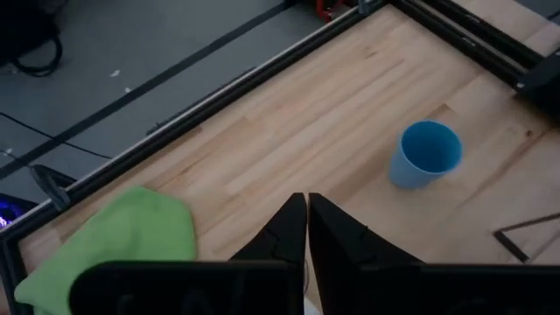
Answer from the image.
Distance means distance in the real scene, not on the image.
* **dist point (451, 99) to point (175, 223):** 52.8 cm
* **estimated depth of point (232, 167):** 49.0 cm
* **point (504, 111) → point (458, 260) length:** 28.7 cm
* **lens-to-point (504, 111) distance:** 50.1 cm
